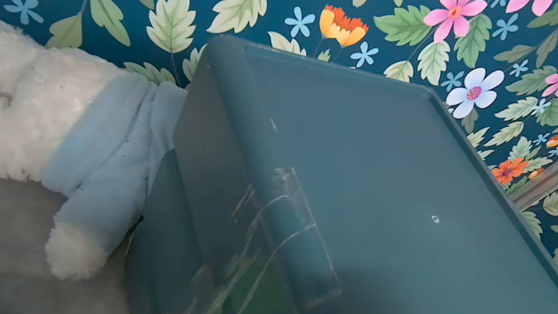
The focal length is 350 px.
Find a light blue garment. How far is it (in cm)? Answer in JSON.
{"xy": [103, 167], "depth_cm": 25.5}
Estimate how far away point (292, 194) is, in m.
0.129
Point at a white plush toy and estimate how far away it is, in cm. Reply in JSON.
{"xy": [65, 121], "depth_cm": 25.5}
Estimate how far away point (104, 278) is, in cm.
28.3
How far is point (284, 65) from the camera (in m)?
0.179
